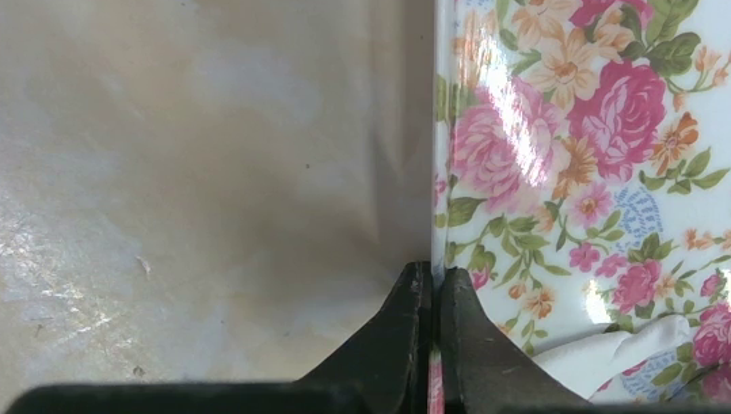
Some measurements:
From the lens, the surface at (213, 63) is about 117 mm away.
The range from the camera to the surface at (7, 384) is 133 mm.
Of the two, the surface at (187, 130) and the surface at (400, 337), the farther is the surface at (187, 130).
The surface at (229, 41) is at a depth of 116 mm.
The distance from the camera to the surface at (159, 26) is 112 mm.
